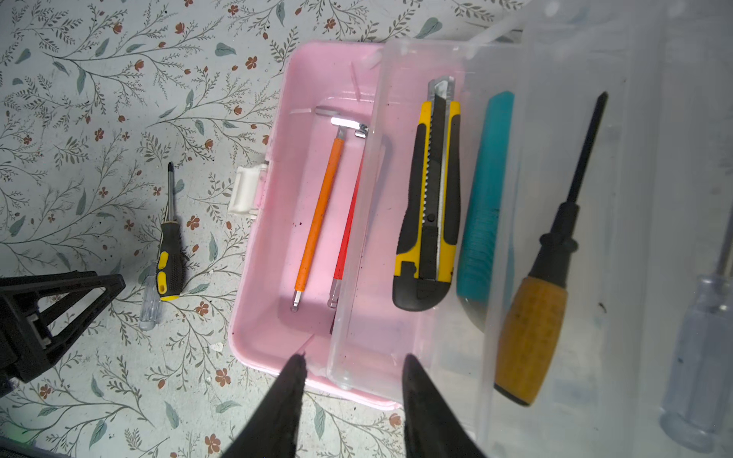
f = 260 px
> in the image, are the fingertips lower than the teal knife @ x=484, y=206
yes
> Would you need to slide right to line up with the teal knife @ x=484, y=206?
yes
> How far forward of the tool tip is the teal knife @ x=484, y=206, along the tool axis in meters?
0.095
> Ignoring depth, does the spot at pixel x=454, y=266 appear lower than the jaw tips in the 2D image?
no
